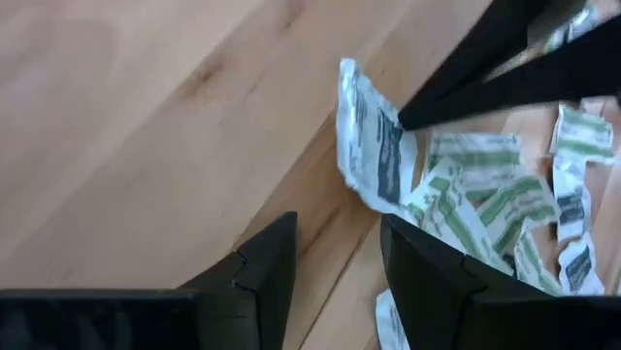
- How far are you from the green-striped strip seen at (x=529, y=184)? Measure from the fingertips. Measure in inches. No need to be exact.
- 5 in
